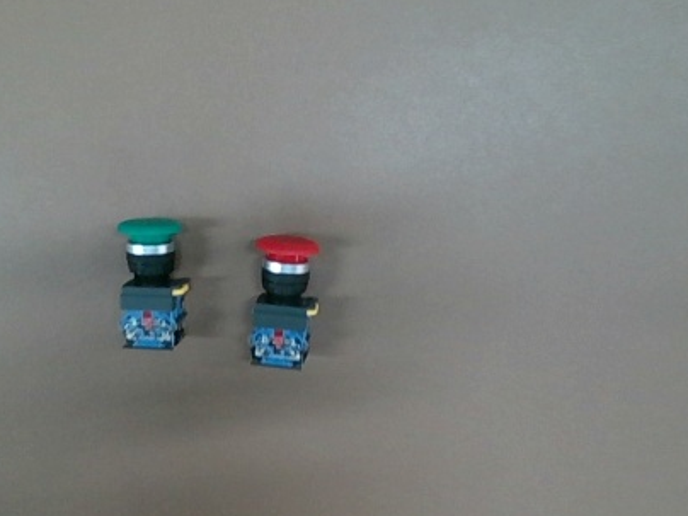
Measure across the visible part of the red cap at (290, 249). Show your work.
Actual size: about 3.5 cm
Edges: (259, 249), (319, 249)
Apparent size = 319 - 259 = 60 px
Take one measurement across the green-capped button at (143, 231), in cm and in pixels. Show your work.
Actual size: about 3.6 cm
Edges: (118, 231), (179, 231)
Apparent size = 179 - 118 = 61 px
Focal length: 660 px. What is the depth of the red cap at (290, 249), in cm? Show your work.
Distance from the camera = focal length * actual size / apparent size = 660 * 3.5 / 60 = 38.5 cm
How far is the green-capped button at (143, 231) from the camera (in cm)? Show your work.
Distance from the camera = focal length * actual size / apparent size = 660 * 3.6 / 61 = 39.0 cm
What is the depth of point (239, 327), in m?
0.434
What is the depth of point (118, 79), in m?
0.400
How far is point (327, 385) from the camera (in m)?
0.439
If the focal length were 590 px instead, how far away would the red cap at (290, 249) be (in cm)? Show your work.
Distance from the camera = focal length * actual size / apparent size = 590 * 3.5 / 60 = 34.4 cm
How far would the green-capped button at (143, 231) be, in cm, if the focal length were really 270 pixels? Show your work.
Distance from the camera = focal length * actual size / apparent size = 270 * 3.6 / 61 = 15.9 cm
